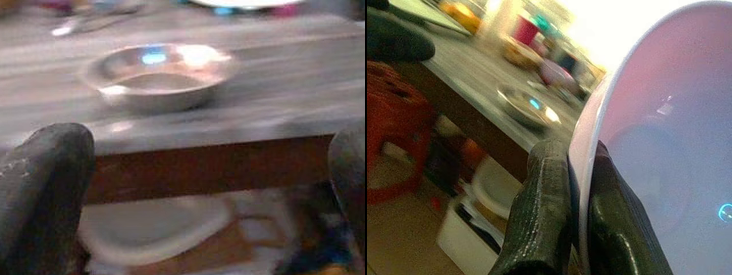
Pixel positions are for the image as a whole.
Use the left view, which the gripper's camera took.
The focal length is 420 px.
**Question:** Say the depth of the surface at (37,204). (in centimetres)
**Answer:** About 6.9 centimetres.

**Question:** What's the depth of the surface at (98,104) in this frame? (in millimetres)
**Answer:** The depth is 391 millimetres.

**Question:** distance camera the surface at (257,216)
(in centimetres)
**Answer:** It's about 93.2 centimetres away.

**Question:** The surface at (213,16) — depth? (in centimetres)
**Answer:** Approximately 70.5 centimetres.

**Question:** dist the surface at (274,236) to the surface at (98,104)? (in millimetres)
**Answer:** Straight line: 610 millimetres.

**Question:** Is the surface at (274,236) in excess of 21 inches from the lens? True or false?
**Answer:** True

